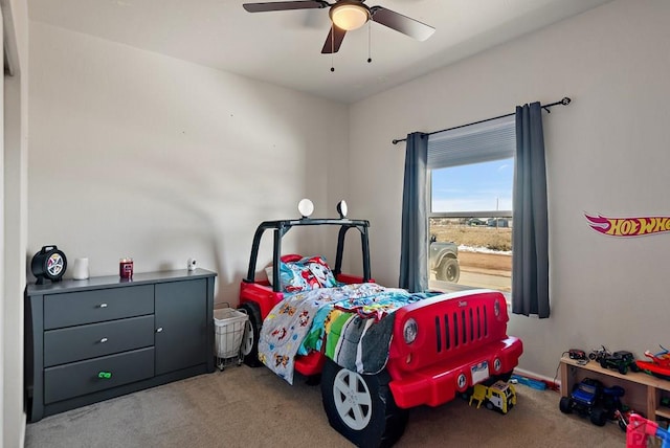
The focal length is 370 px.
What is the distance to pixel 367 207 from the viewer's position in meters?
4.26

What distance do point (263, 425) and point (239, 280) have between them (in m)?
1.66

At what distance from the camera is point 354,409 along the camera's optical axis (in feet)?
6.89

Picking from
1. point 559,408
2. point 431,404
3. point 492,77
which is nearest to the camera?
point 431,404

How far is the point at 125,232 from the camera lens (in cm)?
303

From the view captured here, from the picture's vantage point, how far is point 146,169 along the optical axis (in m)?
3.15

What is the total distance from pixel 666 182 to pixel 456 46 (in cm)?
177

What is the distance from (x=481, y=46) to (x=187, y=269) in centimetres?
313

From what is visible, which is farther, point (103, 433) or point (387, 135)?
point (387, 135)

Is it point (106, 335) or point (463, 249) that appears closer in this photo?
point (106, 335)

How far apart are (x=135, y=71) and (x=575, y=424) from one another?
406cm

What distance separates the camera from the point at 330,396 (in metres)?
2.25

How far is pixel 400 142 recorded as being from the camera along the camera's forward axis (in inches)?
154

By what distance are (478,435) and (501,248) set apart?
5.14ft

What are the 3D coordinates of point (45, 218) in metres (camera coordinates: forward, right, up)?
(2.71, -2.11, 0.04)

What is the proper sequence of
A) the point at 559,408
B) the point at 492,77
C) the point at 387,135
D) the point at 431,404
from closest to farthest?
the point at 431,404 < the point at 559,408 < the point at 492,77 < the point at 387,135

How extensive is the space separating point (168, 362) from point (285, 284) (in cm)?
107

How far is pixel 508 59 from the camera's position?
300cm

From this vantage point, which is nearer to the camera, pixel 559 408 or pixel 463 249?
pixel 559 408

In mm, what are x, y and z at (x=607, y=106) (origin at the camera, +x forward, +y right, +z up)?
(2494, 1832, 791)

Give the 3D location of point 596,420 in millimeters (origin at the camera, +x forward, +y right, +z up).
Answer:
(2219, 1561, -1173)

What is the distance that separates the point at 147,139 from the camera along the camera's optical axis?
124 inches

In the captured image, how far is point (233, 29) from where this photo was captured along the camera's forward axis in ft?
9.13
